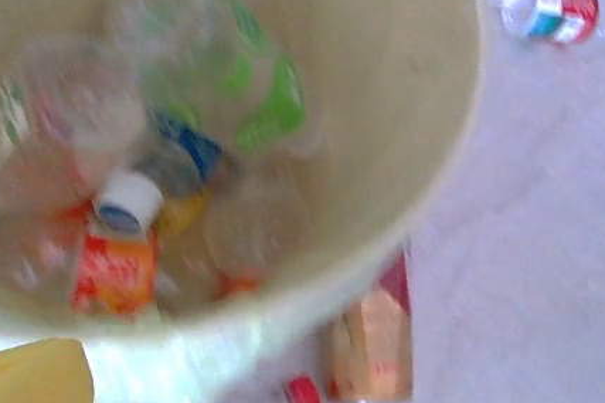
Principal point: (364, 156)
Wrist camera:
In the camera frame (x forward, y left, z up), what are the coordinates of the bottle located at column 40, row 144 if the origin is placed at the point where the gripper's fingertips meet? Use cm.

(15.6, 14.7, 4.1)

